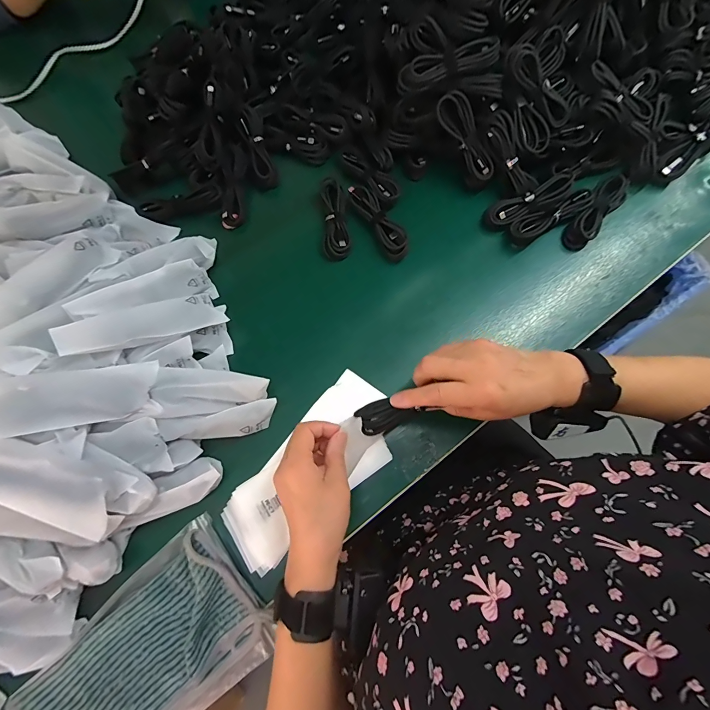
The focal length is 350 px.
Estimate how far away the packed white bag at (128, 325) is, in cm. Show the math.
Endpoints: (54, 344), (223, 307)
Real span ≈ 18.4 cm
Span in the image = √((223 − 54)² + (344 − 307)²) = 173 px
Distance = focal length × real span / span in the image = 350 × 18.4 / 173 = 37.2 cm
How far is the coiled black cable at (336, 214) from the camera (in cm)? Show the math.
Endpoints: (332, 177), (337, 261)
Real span ≈ 11.1 cm
Span in the image = √((337 − 332)² + (261 − 177)²) = 84 px
Distance = focal length × real span / span in the image = 350 × 11.1 / 84 = 46.2 cm
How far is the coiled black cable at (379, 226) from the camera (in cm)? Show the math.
Endpoints: (352, 185), (402, 259)
Real span ≈ 11.7 cm
Span in the image = √((402 − 352)² + (259 − 185)²) = 89 px
Distance = focal length × real span / span in the image = 350 × 11.7 / 89 = 46.0 cm
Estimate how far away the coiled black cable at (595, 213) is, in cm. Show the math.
Endpoints: (625, 176), (566, 250)
Real span ≈ 12.2 cm
Span in the image = √((625 − 566)² + (250 − 176)²) = 95 px
Distance = focal length × real span / span in the image = 350 × 12.2 / 95 = 44.9 cm
